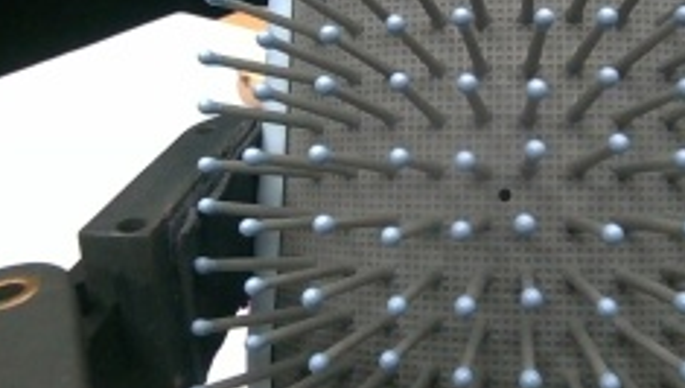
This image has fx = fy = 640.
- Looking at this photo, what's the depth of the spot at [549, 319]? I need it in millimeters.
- It's about 79 mm away.
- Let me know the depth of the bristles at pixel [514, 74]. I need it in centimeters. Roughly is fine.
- Somewhere near 8 cm.
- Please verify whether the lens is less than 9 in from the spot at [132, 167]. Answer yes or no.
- No.
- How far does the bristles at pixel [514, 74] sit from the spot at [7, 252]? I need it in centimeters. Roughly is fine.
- Roughly 34 cm.
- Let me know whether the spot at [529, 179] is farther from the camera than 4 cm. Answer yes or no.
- Yes.
